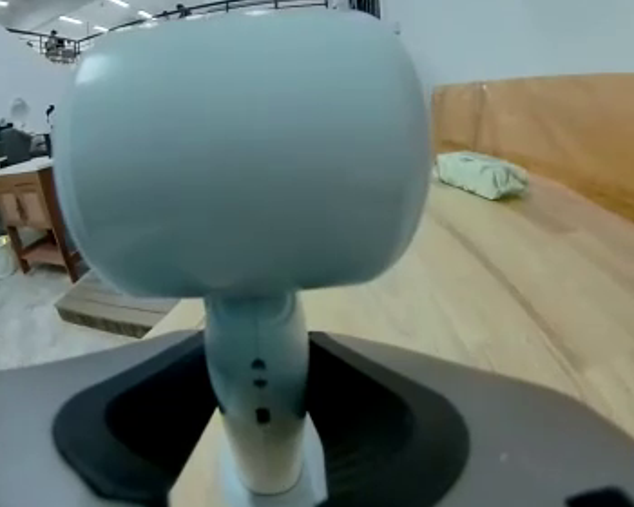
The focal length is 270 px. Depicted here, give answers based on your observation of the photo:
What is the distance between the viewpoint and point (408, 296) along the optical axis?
9.85 inches

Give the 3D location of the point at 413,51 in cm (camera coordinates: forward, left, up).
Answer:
(142.8, -66.5, 123.0)

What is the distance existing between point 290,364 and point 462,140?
1.182 meters

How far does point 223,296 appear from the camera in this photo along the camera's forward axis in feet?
0.236

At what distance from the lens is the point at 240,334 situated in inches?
3.03

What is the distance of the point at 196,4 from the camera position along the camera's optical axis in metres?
3.767

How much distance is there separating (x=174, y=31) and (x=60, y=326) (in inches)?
64.49

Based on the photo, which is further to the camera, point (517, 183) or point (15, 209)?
point (15, 209)

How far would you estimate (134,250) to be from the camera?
0.057 m

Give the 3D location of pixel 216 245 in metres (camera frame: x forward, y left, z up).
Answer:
(0.060, 0.023, 0.001)

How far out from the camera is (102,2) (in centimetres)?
311.9

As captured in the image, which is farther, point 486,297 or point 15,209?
point 15,209

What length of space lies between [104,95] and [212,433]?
0.179m

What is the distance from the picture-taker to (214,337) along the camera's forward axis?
79mm

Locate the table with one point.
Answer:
(595, 292)

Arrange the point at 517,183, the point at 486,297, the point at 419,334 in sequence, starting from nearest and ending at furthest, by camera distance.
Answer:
the point at 419,334 < the point at 486,297 < the point at 517,183

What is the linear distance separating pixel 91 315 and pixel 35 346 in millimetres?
380

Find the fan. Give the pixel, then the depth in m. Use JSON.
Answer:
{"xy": [234, 154], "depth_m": 0.051}

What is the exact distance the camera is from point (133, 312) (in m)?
1.031
